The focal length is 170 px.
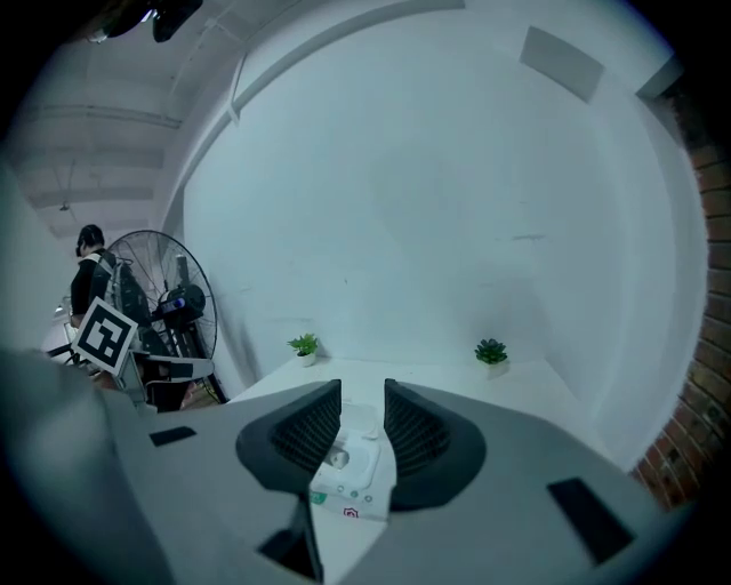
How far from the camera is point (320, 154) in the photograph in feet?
1.375

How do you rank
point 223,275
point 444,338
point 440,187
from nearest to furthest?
1. point 440,187
2. point 444,338
3. point 223,275

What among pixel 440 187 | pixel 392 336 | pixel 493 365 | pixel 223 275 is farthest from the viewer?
pixel 223 275

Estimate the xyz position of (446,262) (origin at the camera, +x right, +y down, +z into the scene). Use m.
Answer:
(0.181, -0.076, 0.367)

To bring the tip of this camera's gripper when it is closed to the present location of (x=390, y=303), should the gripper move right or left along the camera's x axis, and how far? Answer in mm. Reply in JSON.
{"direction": "right", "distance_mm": 68}

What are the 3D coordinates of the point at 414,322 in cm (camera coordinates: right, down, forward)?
(12.1, 6.8, 42.4)

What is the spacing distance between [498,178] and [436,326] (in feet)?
1.219

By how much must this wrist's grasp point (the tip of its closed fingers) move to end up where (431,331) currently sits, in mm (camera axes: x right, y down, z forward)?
(169, 37, 304)

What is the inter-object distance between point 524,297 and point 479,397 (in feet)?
0.784

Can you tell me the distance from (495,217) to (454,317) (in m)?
0.244

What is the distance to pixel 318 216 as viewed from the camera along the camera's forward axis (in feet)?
1.530

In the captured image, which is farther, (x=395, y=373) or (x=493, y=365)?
(x=395, y=373)

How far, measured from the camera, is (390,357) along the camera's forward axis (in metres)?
0.469

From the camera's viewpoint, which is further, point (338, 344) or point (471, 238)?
point (338, 344)

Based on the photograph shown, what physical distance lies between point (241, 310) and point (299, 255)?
0.480 metres

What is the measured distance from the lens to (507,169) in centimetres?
26.4

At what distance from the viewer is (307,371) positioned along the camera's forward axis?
19.06 inches

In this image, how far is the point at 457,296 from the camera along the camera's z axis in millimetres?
370

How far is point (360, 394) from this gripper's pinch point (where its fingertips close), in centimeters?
31.4

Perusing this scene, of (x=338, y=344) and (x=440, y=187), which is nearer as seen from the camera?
(x=440, y=187)

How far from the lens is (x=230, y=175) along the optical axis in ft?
1.971

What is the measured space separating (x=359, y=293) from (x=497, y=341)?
372 millimetres

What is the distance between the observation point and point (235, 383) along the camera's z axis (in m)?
0.980

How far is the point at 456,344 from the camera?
39.1cm

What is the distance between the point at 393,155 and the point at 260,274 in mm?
605

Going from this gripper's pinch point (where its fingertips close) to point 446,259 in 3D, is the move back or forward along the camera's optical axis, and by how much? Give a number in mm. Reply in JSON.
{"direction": "forward", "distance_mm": 259}

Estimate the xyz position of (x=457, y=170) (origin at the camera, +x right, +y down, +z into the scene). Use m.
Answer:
(0.204, -0.280, 0.310)
